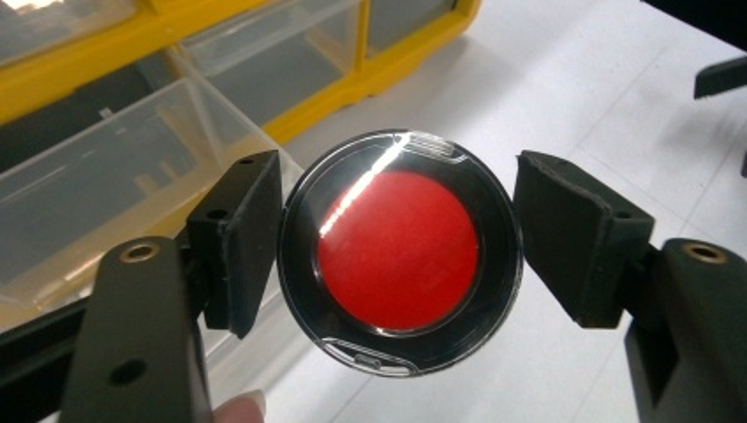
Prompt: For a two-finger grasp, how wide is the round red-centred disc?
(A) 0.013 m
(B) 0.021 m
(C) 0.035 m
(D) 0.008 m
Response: C

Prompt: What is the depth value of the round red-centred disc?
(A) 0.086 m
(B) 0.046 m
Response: A

